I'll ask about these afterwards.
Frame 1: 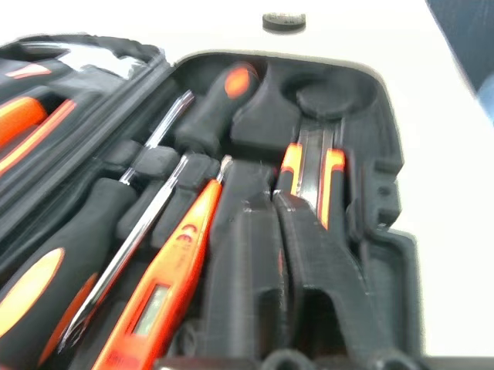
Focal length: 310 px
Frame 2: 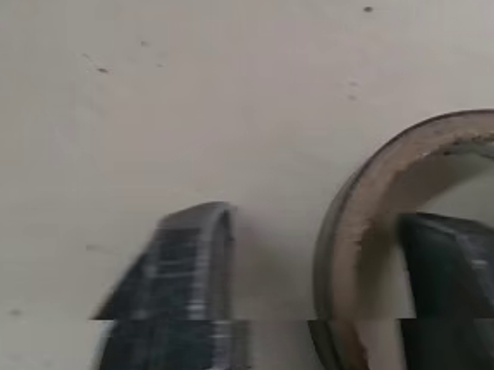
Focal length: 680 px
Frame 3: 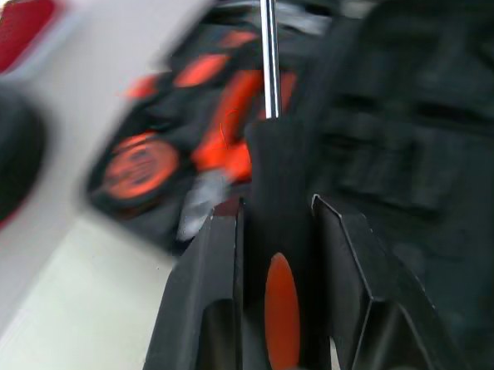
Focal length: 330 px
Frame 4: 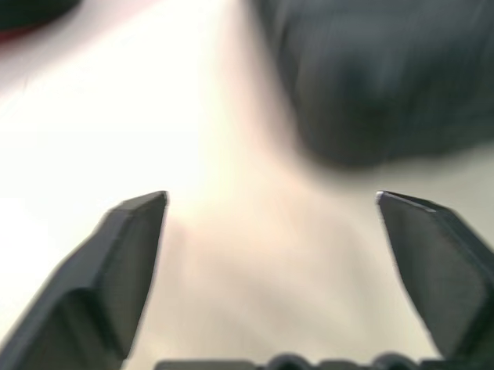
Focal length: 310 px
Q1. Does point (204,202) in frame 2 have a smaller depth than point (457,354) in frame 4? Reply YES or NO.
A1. NO

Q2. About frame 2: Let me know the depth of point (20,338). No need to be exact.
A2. approximately 108 mm

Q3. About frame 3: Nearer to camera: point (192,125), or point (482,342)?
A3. point (482,342)

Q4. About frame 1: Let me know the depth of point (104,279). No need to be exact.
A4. approximately 111 mm

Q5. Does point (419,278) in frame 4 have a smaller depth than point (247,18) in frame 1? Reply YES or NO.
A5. YES

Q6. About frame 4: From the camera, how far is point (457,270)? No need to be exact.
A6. approximately 65 mm

